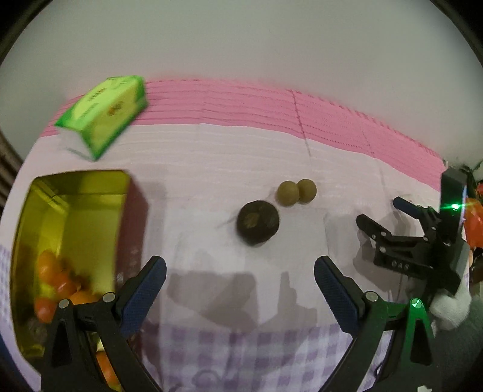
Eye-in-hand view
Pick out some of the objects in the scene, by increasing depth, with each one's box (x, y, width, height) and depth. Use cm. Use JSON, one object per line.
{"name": "small green-brown fruit", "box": [276, 181, 23, 25], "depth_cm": 18.8}
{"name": "small green-brown fruit", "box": [297, 179, 20, 24], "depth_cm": 19.2}

